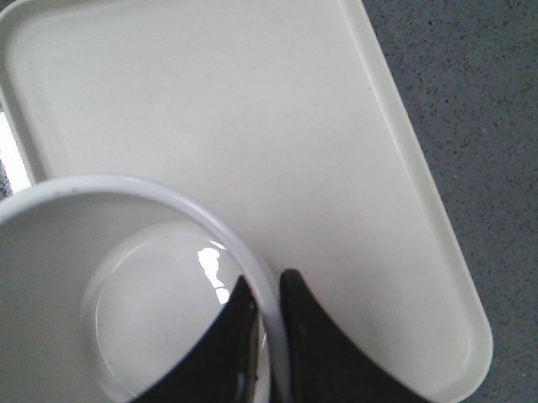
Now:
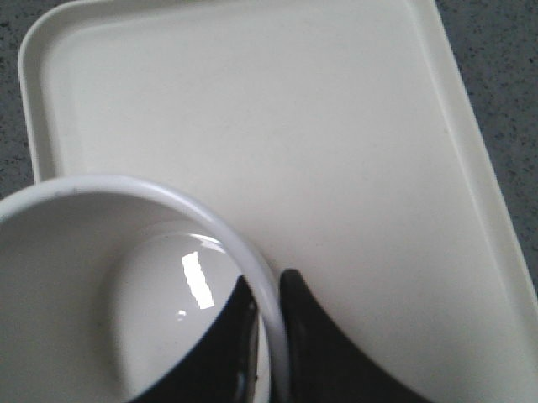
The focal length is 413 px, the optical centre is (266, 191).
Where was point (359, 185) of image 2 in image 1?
[306, 139]
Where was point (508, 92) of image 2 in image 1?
[414, 51]
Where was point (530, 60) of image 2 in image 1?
[429, 22]
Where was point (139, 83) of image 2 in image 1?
[104, 67]
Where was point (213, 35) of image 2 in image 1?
[165, 17]
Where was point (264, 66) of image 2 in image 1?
[214, 43]
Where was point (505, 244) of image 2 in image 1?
[420, 174]
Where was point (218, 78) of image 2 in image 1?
[175, 57]
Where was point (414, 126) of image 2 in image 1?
[345, 86]
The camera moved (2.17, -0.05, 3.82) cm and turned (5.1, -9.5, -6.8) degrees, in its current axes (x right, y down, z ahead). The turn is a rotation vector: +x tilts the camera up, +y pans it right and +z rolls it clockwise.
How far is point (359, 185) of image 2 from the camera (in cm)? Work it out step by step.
Match in image 1: (306, 139)
Lens distortion: small
With the camera's turn undone = (306, 139) rotated by (-5.1, 9.5, 6.8) degrees = (380, 184)
Shift in x = 380 - 359 = 21 px
Pixels from centre = 380 - 266 = 114 px
Depth = (focal length × move right - pixels from centre × move ahead) / shift = (413 × 2.17 - 114 × 3.82) / 21 = (896.21 - 435.48) / 21 = 460.73 / 21 = 21.9 cm
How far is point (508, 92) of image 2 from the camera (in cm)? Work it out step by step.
Match in image 1: (414, 51)
Lens distortion: small
With the camera's turn undone = (414, 51) rotated by (-5.1, 9.5, 6.8) degrees = (507, 105)
Shift in y = 105 - 92 = 13 px
Pixels from centre = 105 - 191 = -86 px
Depth = (focal length × move down - pixels from centre × move ahead) / shift = (413 × (-0.05) - (-86) × 3.82) / 13 = (-20.65 - (-328.52)) / 13 = 307.87 / 13 = 23.7 cm
